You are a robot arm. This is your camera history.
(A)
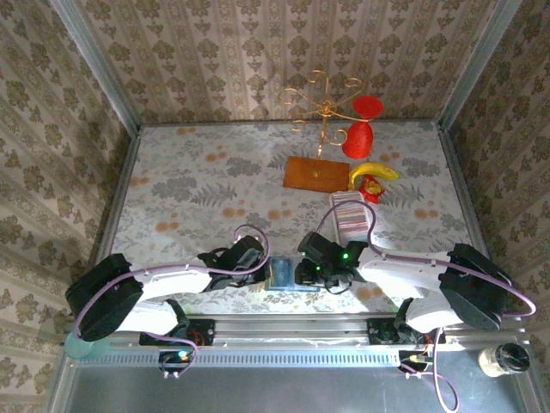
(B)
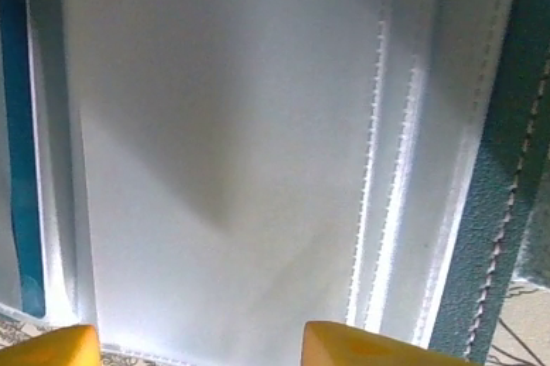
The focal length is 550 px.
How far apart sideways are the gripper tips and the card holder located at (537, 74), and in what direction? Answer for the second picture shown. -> 49 mm to the right
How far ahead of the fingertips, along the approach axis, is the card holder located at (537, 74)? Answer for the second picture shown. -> 8 mm
